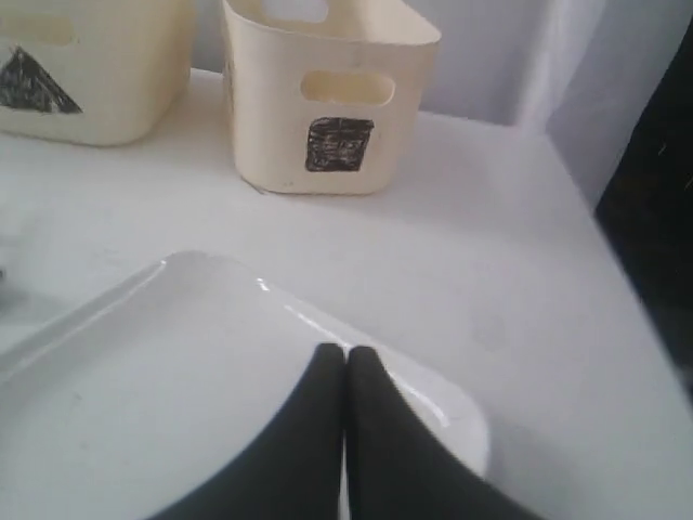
Could you tell me how far to the left or right the plate located at column 164, row 401 is from the fingers?
Left by 10.3 cm.
Could you tell me how far to the left or right the triangle bin located at column 75, row 75 is from the fingers?
Left by 22.7 cm.
Could you tell me how far to the left or right the square bin located at column 326, row 98 is from the fingers?
Left by 1.4 cm.
